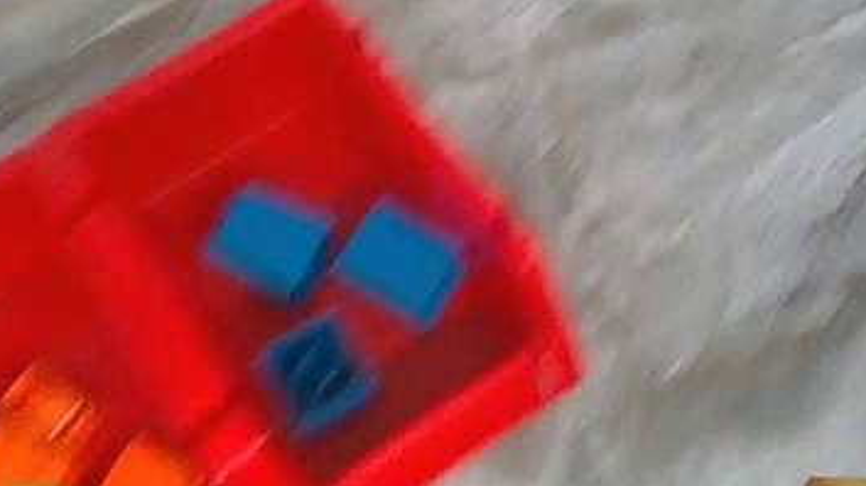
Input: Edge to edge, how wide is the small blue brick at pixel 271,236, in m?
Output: 0.044m
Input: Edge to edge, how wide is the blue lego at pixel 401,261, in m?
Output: 0.044m
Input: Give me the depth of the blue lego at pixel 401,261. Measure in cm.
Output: 37.3cm
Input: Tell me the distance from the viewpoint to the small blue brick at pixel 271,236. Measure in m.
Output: 0.377m
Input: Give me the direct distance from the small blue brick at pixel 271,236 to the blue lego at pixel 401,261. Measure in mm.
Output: 52mm
